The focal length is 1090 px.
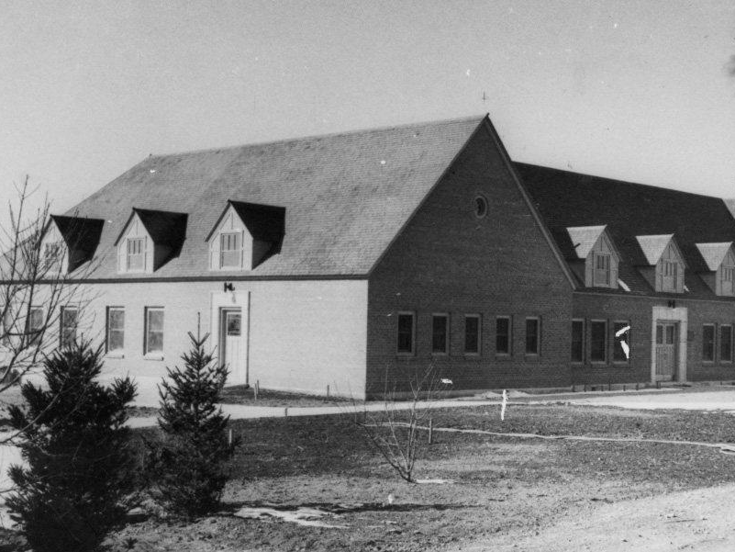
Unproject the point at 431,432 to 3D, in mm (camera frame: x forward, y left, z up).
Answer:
(18628, -1100, -2672)

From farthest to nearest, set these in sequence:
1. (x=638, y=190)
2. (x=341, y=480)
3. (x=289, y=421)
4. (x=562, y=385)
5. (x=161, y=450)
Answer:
(x=638, y=190)
(x=562, y=385)
(x=289, y=421)
(x=341, y=480)
(x=161, y=450)

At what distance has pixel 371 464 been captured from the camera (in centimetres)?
1602

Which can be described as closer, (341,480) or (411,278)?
(341,480)

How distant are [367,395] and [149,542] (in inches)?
739

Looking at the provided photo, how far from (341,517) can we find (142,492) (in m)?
2.99

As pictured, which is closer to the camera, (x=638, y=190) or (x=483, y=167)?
(x=483, y=167)

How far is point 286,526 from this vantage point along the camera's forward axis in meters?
11.4

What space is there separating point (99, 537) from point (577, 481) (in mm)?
6755

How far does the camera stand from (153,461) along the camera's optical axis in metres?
11.9

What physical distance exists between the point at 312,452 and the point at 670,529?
7.38 m

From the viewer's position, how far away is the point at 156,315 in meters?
35.5

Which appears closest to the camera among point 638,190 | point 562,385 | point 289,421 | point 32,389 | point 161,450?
point 32,389

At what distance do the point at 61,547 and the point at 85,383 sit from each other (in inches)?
62.3

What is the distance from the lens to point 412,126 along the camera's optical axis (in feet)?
115

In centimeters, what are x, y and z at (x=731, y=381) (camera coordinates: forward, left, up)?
(4507, -1509, -437)

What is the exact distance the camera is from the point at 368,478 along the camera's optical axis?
14688 mm

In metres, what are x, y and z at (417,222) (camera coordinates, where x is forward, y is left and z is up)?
(31.58, -1.44, 1.55)

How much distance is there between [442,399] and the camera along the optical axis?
30.7 meters

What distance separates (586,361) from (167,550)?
28956 mm

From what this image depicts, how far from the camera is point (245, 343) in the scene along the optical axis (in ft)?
108

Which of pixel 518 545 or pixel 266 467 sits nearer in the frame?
pixel 518 545

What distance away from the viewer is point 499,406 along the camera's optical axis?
91.9 ft
